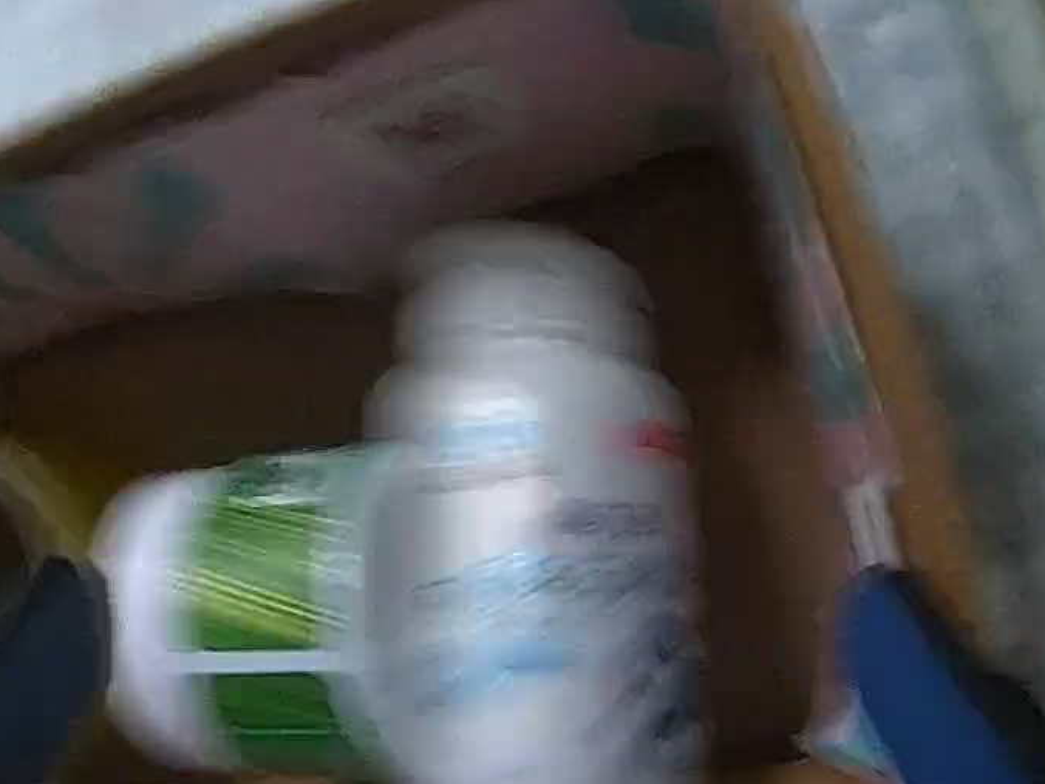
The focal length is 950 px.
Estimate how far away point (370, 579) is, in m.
0.160
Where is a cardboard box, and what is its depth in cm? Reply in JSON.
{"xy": [167, 279], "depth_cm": 21.3}
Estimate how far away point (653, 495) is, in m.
0.170
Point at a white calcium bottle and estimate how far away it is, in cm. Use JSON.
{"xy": [527, 543], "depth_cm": 16.5}
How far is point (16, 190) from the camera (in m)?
0.159
